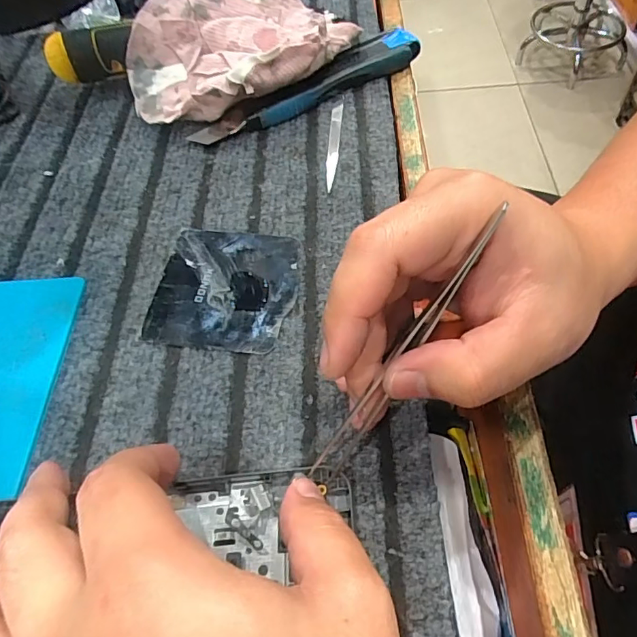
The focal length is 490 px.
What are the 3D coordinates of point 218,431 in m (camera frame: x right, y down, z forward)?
(-0.046, 0.053, 0.241)

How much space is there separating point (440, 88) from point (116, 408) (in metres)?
1.630

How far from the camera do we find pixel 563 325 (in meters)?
0.172

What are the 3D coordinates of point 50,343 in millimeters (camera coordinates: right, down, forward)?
(-140, 12, 277)

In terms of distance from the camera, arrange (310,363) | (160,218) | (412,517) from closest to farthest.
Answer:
(412,517) < (310,363) < (160,218)

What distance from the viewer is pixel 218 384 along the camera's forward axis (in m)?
0.254

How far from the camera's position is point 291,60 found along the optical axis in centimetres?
32.1

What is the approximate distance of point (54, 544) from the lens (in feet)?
0.550

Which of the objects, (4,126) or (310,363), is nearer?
(310,363)

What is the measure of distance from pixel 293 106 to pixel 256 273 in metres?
0.142

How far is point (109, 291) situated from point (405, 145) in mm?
210

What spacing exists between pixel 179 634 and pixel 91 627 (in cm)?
2.4

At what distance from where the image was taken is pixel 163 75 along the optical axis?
0.372 meters

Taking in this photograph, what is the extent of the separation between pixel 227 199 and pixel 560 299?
0.220m

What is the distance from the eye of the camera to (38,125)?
1.250 ft

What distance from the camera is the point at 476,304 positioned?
0.596 feet

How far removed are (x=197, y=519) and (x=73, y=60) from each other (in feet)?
1.095

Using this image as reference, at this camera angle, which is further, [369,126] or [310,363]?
[369,126]

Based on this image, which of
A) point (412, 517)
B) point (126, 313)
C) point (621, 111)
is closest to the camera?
point (412, 517)

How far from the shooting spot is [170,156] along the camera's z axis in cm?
34.7

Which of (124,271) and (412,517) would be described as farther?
(124,271)

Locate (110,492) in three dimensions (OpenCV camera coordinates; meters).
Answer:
(-0.062, 0.053, 0.161)

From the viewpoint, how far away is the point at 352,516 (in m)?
0.213
